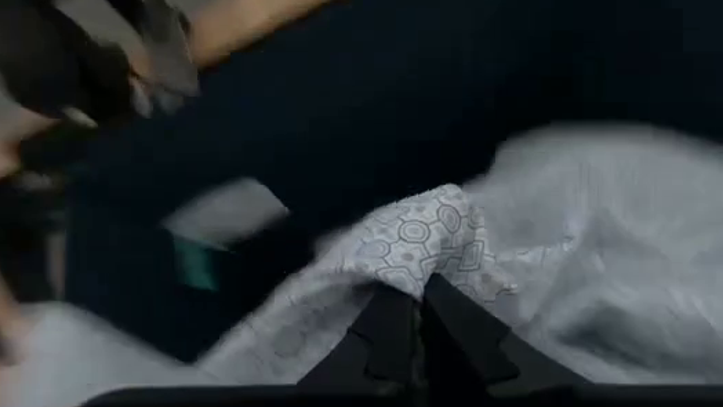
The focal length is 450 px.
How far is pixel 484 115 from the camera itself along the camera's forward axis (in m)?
0.244

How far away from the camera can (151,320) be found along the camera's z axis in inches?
7.31

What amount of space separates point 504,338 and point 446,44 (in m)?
0.169

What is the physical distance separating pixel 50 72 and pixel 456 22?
378 mm

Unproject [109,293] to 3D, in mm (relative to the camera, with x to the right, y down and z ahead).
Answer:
(-98, 35, 177)

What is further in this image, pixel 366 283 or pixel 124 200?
pixel 124 200

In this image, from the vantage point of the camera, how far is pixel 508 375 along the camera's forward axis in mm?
58

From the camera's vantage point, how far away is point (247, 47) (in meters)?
0.552

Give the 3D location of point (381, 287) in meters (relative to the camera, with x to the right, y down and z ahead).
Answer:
(0.004, 0.018, 0.094)

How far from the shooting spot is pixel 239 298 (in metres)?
0.238

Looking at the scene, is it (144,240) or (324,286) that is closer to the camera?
(324,286)

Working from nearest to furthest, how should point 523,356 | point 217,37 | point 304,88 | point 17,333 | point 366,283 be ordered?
point 523,356, point 366,283, point 304,88, point 17,333, point 217,37

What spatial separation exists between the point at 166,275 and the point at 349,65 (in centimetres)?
12.5

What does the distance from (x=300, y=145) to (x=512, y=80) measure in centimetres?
11.7

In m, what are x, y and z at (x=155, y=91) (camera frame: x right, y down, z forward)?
(-0.239, -0.130, 0.530)

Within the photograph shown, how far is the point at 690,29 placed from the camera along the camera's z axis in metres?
0.181

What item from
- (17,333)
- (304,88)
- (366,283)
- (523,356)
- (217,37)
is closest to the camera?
(523,356)

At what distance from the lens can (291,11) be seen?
21.89 inches

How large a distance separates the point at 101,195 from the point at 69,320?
5.5cm

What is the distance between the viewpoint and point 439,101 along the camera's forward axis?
22.9 cm

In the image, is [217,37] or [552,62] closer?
[552,62]

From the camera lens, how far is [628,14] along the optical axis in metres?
0.200

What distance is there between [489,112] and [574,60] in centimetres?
5.1
